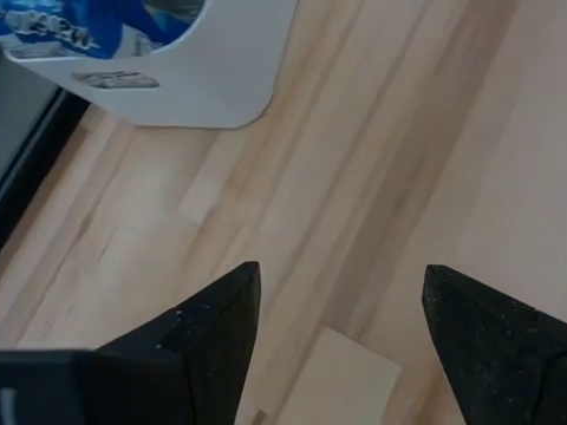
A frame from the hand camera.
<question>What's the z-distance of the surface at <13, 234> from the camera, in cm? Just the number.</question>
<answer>30.3</answer>
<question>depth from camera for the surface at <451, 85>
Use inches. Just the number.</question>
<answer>7.9</answer>
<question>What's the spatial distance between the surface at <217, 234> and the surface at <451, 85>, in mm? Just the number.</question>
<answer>156</answer>
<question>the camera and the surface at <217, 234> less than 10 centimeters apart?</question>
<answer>No</answer>
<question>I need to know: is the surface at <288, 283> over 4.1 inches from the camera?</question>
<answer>Yes</answer>
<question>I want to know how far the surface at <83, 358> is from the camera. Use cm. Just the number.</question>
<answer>3.7</answer>
